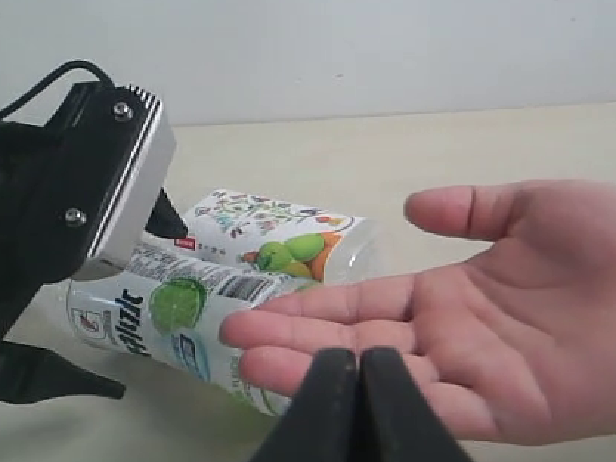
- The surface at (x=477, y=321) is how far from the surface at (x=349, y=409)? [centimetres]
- That's roughly 13.5 centimetres.
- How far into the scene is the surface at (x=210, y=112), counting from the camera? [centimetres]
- The surface at (x=210, y=112) sits about 70.5 centimetres away.
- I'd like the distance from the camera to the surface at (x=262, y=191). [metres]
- Around 0.590 metres.
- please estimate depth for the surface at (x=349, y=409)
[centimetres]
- Roughly 9.7 centimetres from the viewpoint.
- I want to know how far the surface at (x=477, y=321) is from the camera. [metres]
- 0.223 metres or so.
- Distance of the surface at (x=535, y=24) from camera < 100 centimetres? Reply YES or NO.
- YES
